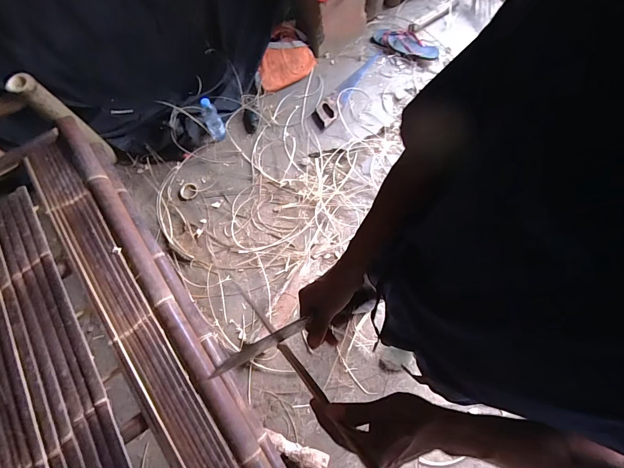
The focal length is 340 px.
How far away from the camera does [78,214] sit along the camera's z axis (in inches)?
43.84

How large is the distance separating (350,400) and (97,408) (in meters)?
0.793

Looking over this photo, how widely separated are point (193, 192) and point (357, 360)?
97.0 centimetres

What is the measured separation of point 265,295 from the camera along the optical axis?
1348 mm

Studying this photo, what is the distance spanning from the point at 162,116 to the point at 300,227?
0.796m

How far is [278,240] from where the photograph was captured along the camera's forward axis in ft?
4.668

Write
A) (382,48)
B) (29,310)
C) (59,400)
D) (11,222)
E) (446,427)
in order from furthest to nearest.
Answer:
(382,48) > (11,222) > (29,310) > (59,400) > (446,427)

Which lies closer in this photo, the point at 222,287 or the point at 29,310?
the point at 29,310

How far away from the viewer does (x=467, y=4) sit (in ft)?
5.594

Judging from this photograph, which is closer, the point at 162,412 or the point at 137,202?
the point at 162,412

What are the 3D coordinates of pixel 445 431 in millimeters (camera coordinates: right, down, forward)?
(140, 206, 351)

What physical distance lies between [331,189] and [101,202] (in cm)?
86.8

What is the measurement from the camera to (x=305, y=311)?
20.15 inches

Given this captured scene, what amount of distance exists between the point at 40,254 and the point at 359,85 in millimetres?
1437

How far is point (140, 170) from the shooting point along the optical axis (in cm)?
150.5

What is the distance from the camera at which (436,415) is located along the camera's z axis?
358mm

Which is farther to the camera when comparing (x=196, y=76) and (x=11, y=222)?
(x=196, y=76)

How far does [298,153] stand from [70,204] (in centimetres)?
88.0

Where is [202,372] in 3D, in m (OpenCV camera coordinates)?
(-0.316, 0.398, 0.974)

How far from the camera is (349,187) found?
1476mm

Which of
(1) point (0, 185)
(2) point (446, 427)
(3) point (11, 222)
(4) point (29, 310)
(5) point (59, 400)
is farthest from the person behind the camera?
(1) point (0, 185)

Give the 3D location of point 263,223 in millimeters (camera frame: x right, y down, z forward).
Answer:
(-211, -44, 1440)

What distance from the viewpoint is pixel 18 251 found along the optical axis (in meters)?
1.067
